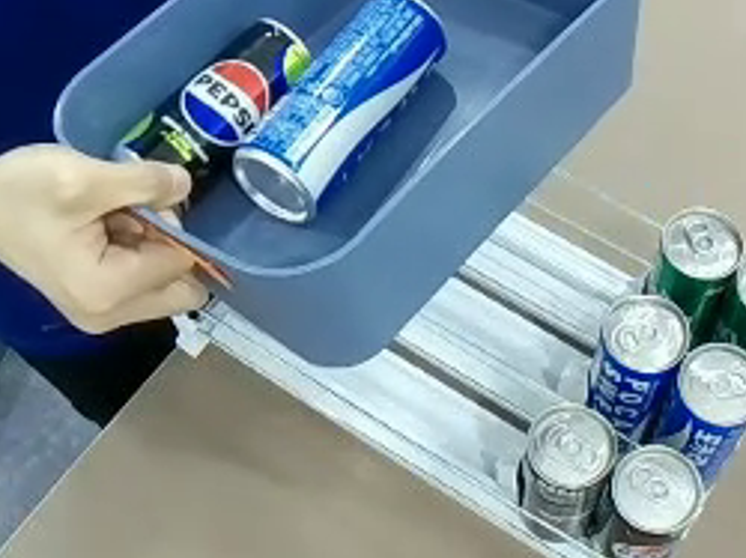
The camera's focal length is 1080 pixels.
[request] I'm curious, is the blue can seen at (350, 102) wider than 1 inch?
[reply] Yes.
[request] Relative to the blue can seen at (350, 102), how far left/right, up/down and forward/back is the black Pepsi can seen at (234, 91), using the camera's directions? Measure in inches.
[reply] 2.4 to the left, then 0.4 up, then 0.4 forward
